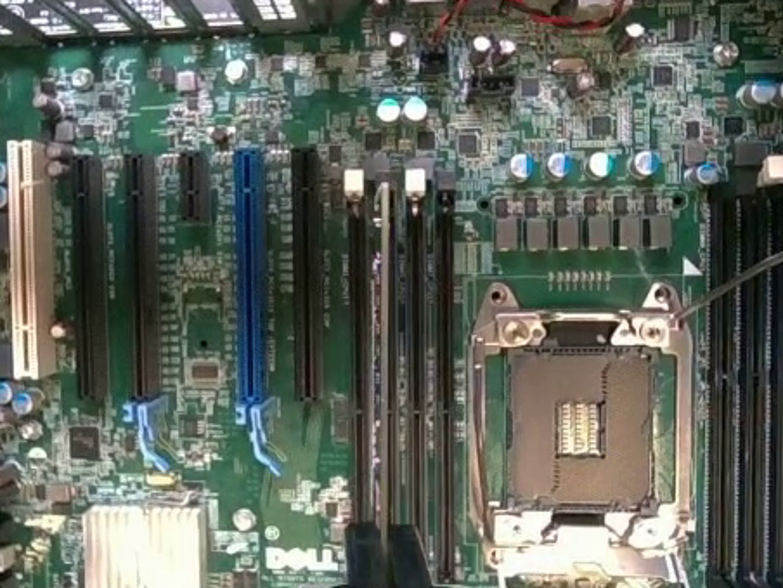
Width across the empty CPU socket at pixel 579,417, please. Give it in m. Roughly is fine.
0.05 m
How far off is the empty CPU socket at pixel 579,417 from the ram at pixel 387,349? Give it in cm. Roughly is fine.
7 cm
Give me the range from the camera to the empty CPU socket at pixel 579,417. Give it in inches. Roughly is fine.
9 in
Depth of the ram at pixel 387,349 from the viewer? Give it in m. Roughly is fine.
0.24 m
